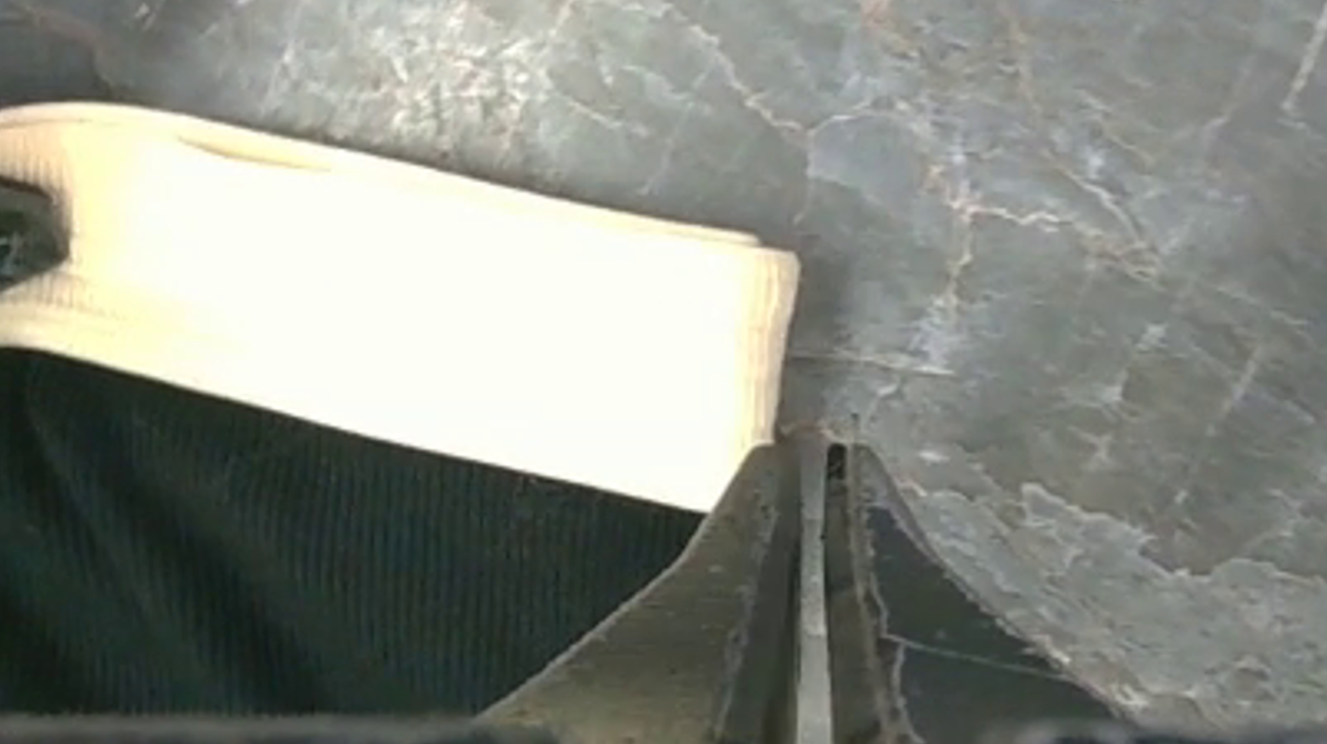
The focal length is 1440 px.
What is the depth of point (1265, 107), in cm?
20.4
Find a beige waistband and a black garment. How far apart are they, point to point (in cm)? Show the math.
Beige waistband: pixel (478, 322), depth ≈ 19.8 cm
Black garment: pixel (137, 547), depth ≈ 20.6 cm
Difference in the image plane ≈ 6.1 cm
Depth difference = 20.6 - 19.8 = 0.8 cm
Straight-line distance = √(difference in the image plane² + depth difference²) = √(6.1² + 0.8²) = 6.2 cm
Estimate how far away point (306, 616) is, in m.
0.204
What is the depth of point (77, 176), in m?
0.203
